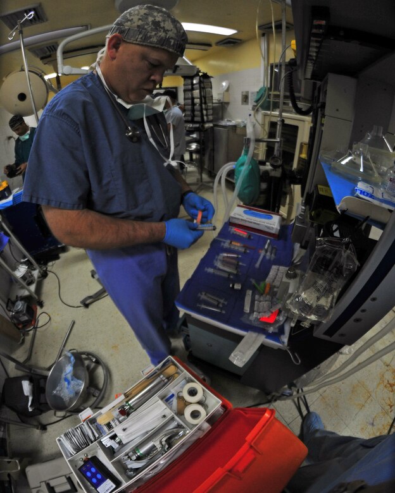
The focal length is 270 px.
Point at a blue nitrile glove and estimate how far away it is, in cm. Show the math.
Location: (181, 233)
Edges: (166, 232), (202, 234)
Apparent size = √((202 − 166)² + (234 − 232)²) = 36 px
Physical size ≈ 13.1 cm
Depth = focal length × physical size / apparent size = 270 × 13.1 / 36 = 98.2 cm
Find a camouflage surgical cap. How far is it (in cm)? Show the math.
Location: (151, 28)
Edges: (117, 19), (187, 38)
Apparent size = √((187 − 117)² + (38 − 19)²) = 73 px
Physical size ≈ 20.4 cm
Depth = focal length × physical size / apparent size = 270 × 20.4 / 73 = 75.5 cm
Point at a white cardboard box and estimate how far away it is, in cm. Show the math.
Location: (256, 220)
Edges: (231, 213), (280, 226)
Apparent size = √((280 − 231)² + (226 − 213)²) = 51 px
Physical size ≈ 24.3 cm
Depth = focal length × physical size / apparent size = 270 × 24.3 / 51 = 128.6 cm
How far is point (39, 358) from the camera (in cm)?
155.6
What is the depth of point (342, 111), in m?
0.922
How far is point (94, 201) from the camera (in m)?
0.888
